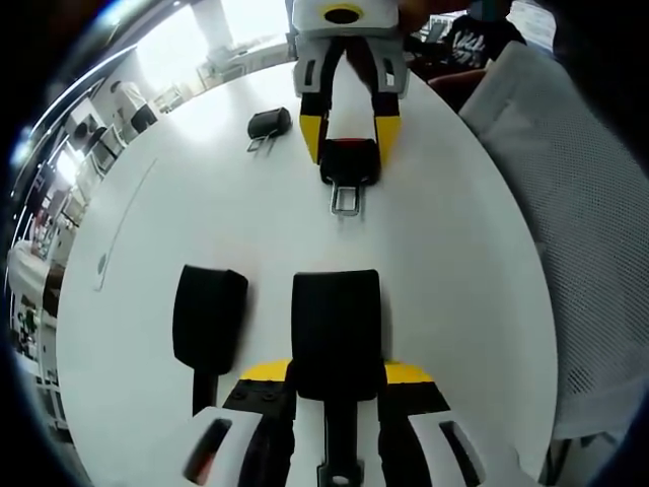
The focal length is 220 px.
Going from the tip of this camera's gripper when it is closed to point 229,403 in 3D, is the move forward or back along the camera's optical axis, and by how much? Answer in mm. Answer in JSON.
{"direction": "back", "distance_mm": 56}

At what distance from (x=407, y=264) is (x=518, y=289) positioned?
10.2 cm

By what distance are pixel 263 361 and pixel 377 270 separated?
102mm

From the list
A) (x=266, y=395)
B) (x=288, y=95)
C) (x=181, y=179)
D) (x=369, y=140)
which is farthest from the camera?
(x=288, y=95)

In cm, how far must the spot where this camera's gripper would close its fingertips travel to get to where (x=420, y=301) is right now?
6.5

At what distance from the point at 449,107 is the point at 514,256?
26.8cm

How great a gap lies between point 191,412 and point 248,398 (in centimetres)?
12.2

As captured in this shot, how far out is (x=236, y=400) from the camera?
62mm

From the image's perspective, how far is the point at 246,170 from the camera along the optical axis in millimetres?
211

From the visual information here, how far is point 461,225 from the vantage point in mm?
154

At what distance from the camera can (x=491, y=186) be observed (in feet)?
0.553

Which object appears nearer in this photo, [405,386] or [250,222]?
[405,386]

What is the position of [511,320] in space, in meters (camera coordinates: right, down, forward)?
(0.135, 0.046, 0.117)

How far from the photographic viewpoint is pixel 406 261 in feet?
0.485

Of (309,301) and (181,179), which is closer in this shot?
(309,301)

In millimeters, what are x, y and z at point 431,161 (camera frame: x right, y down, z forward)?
(99, -99, 187)

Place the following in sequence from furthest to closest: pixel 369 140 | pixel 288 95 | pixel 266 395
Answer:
pixel 288 95 > pixel 369 140 > pixel 266 395

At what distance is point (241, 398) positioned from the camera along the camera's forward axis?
0.208 feet

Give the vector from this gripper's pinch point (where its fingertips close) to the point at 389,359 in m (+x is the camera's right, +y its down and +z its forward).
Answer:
(0.031, 0.005, 0.006)

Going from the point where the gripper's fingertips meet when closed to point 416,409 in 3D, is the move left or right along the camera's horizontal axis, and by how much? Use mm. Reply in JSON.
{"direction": "right", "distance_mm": 25}

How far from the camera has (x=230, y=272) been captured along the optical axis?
5.31 inches

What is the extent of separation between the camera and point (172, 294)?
0.158 metres

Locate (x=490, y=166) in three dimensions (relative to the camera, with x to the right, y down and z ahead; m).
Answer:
(0.177, -0.104, 0.180)

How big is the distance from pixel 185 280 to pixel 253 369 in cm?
9.0

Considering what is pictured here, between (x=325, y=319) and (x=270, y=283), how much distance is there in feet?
0.207

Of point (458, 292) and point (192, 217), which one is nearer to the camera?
point (458, 292)

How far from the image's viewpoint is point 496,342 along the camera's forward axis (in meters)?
0.114
